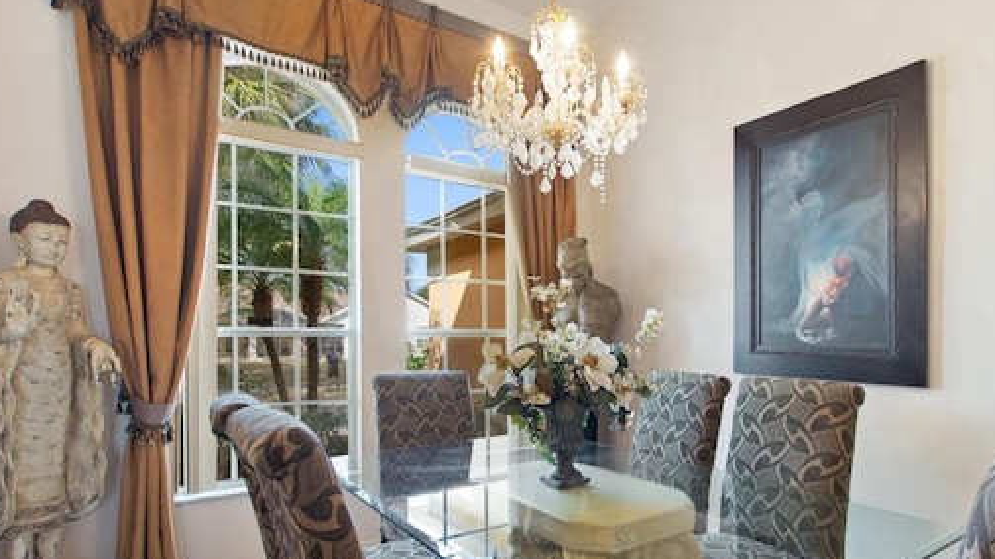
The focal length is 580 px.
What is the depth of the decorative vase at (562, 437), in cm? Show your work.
Endpoints: (560, 396), (565, 490)
Physical span: about 30.7 cm
Span in the image = sqrt((565 - 560)^2 + (490 - 396)^2) = 94 px
Distance = focal length * physical span / span in the image = 580 * 30.7 / 94 = 189.4 cm
